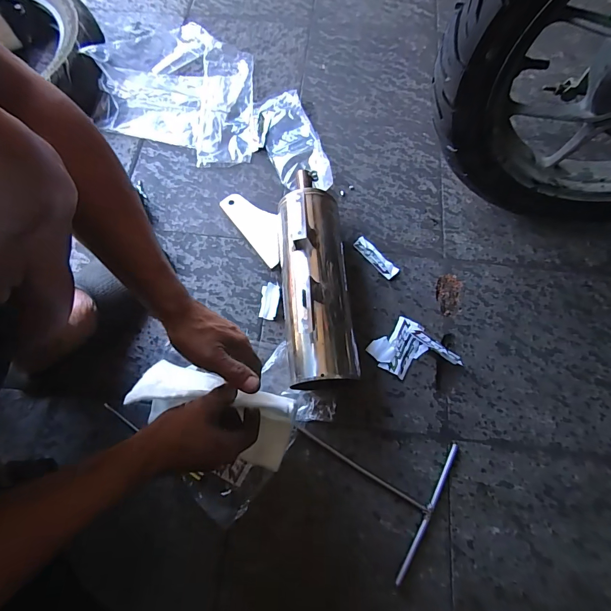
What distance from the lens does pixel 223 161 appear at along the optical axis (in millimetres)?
702

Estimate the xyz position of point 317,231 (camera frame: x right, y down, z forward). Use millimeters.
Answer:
(17, -109, 538)

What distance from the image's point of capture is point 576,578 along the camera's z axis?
46.4 cm

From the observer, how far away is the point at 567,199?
1.821 feet

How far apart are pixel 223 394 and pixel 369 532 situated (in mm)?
288

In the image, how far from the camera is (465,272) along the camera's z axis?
61.9cm

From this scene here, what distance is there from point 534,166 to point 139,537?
755 millimetres

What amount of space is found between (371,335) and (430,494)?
0.237 metres

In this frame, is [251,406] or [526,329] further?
[526,329]

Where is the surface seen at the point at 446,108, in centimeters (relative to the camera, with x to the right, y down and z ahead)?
(17.7, -24.7, 45.7)

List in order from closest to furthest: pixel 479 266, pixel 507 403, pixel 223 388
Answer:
pixel 223 388 → pixel 507 403 → pixel 479 266

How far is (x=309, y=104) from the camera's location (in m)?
0.759

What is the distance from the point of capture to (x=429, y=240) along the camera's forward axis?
642 millimetres

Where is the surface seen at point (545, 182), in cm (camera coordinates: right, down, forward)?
(35.8, -18.3, 54.3)

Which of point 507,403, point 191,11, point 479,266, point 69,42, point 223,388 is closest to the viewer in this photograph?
point 223,388

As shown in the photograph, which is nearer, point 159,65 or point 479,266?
point 479,266

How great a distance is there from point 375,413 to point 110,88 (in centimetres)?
78.9

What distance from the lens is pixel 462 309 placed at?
59.8cm

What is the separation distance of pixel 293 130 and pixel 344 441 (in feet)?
1.907

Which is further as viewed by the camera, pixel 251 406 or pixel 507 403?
pixel 507 403

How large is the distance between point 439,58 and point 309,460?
0.545 m

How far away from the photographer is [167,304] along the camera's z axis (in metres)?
0.380

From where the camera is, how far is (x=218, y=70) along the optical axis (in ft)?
2.508
